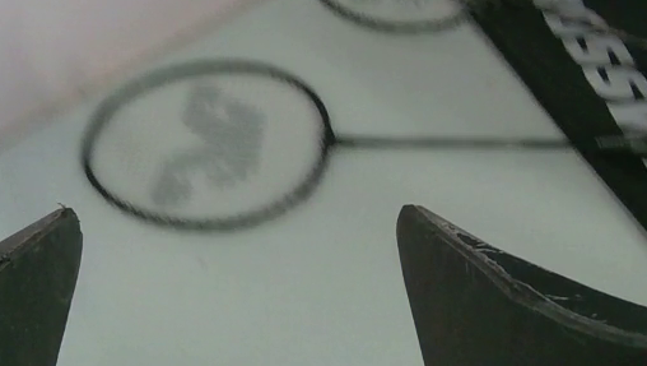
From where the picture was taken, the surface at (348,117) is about 532 millimeters away.
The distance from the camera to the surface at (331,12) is 627 millimeters.
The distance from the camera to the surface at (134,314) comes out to 421 millimeters.
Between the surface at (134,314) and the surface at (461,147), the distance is 316 millimeters.
